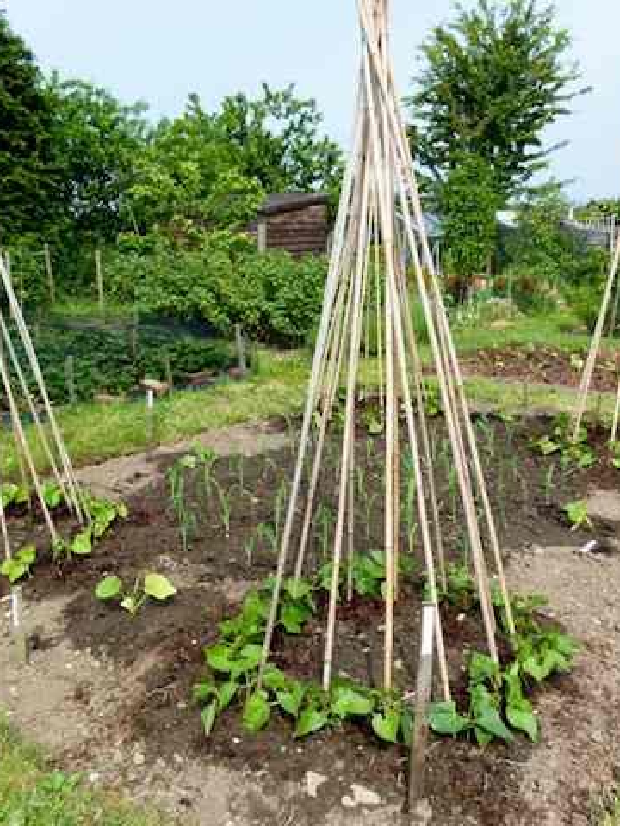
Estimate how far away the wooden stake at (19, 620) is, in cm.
256.8
